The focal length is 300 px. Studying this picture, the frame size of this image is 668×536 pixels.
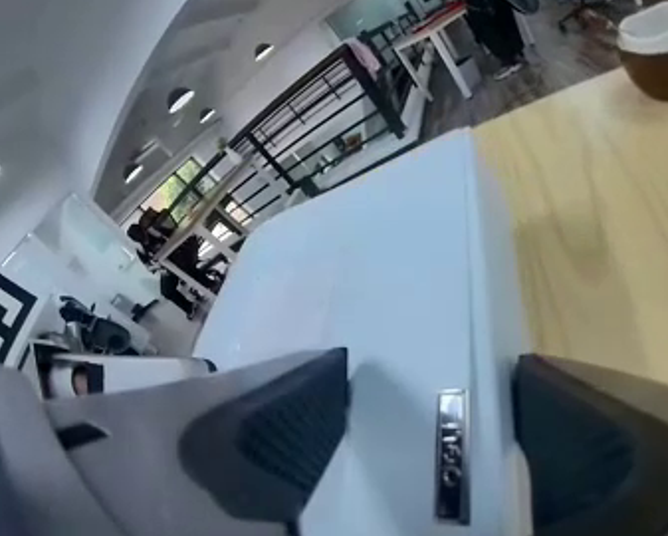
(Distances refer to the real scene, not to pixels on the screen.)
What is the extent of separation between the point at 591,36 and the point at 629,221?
3151 mm

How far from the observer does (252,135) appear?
9.567 ft

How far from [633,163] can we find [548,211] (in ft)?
0.272

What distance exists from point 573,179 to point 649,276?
0.360 ft

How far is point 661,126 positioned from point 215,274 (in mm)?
4190

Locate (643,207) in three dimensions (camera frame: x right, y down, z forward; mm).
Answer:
(202, -32, 126)

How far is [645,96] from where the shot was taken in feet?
0.499

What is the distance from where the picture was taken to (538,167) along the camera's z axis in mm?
219

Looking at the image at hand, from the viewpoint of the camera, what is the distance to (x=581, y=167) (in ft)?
0.590

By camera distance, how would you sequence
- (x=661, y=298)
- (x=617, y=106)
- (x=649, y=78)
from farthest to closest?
(x=617, y=106), (x=649, y=78), (x=661, y=298)

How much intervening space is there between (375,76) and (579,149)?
263.4cm

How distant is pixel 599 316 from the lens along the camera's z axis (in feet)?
0.421

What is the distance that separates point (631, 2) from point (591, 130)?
3885 millimetres

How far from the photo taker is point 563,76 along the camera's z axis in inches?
57.32

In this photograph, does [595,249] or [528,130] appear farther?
[528,130]

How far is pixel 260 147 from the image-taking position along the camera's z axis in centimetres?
296.4

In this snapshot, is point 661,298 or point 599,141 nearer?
point 661,298

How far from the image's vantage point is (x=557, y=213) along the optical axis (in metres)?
0.181

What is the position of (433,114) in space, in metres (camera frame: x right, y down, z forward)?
(0.930, -1.534, 2.598)

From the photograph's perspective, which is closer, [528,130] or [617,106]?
[617,106]

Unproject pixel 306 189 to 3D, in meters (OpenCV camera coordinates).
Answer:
(-0.279, -0.724, 2.821)

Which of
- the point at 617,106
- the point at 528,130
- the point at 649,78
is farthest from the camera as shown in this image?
the point at 528,130

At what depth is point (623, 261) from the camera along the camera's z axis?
0.127 meters
